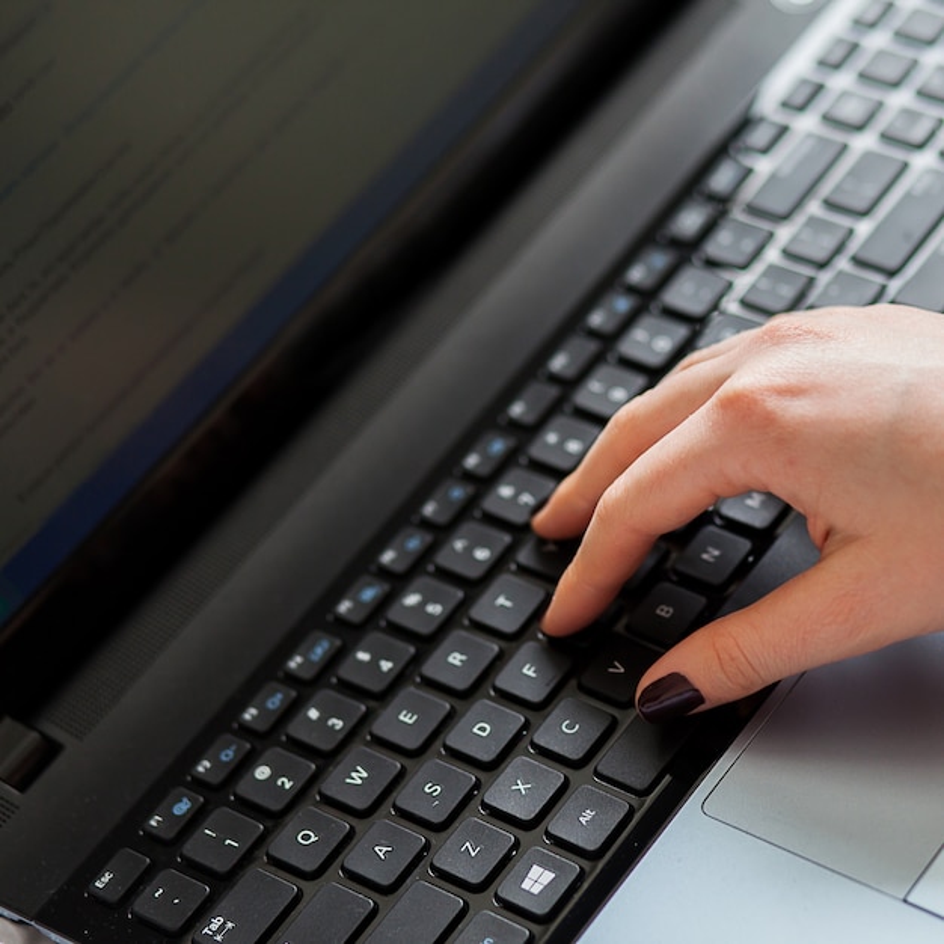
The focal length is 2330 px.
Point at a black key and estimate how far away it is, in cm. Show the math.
Location: (795, 177)
Edges: (760, 213), (831, 140)
Span in pixels = √((831 - 760)² + (213 - 140)²) = 102 px
Real span ≈ 2.9 cm
Depth = focal length × real span / span in pixels = 2330 × 2.9 / 102 = 66.2 cm
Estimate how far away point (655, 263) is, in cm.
66.1
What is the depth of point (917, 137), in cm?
66.6
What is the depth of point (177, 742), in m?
0.586
